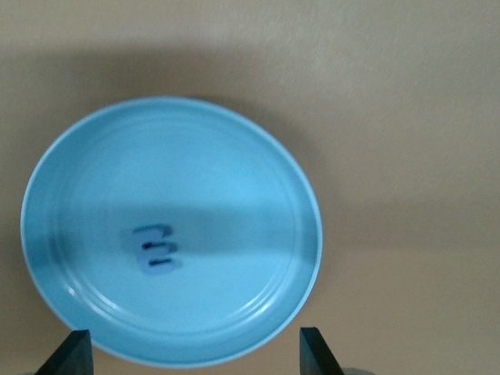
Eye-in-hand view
Estimate the round mid-blue plastic plate at 184,164's real width, not how big it looks in the image. Use centimeters.
19.4 cm, roughly.
From where this photo was taken, how far away is the round mid-blue plastic plate at 184,164, in centimeters?
Estimated at 23.1 cm.
